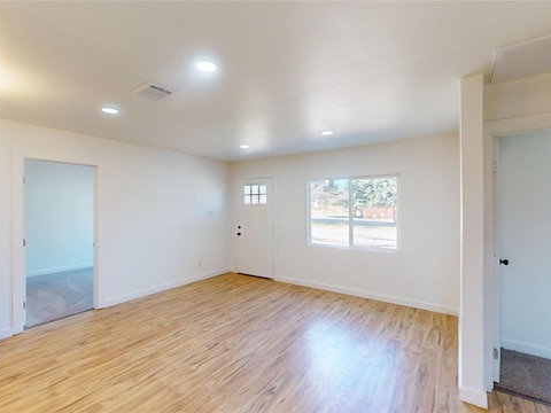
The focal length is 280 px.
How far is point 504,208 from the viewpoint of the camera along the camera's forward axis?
10.2 ft

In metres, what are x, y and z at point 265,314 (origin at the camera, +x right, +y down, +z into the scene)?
(-0.16, 1.49, 3.90)

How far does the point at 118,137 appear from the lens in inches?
153

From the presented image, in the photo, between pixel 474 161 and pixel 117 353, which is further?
pixel 117 353

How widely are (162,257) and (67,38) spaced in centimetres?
380

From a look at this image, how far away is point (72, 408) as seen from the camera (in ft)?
6.48

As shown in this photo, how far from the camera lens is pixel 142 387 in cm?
228

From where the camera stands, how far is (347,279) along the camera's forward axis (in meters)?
4.91

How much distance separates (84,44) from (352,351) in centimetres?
347

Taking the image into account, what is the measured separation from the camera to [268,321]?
12.1 feet

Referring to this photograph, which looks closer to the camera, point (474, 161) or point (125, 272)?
point (474, 161)

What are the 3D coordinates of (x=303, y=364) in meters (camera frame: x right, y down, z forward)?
(0.25, 1.52, 2.76)

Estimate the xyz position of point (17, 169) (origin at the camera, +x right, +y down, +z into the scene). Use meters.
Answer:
(-3.10, -0.45, 3.11)

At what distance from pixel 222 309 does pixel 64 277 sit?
4105mm

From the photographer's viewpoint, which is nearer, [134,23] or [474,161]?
[134,23]

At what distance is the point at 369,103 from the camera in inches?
112

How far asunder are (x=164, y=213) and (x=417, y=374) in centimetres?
413

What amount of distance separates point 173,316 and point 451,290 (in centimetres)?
382

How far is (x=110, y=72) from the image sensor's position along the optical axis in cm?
200

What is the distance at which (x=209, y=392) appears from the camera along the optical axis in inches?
89.3

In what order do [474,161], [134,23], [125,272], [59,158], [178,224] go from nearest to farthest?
[134,23], [474,161], [59,158], [125,272], [178,224]

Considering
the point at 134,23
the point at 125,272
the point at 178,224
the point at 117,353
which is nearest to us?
the point at 134,23

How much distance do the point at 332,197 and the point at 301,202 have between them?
57 centimetres
